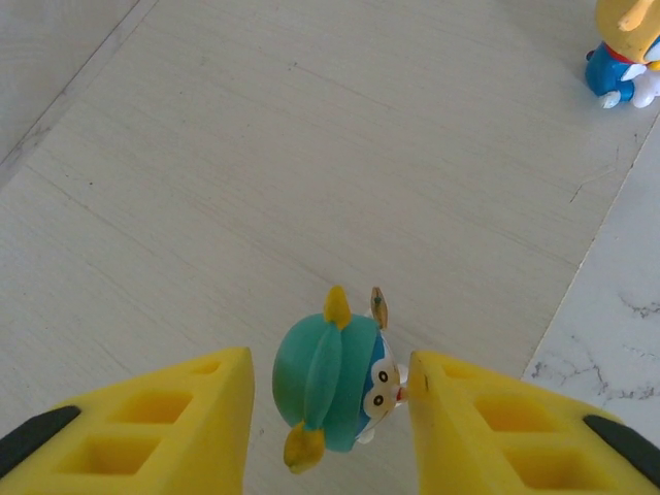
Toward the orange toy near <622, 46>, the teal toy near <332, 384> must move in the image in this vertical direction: up.
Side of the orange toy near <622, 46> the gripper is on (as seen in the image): left
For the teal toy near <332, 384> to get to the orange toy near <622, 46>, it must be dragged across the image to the right.
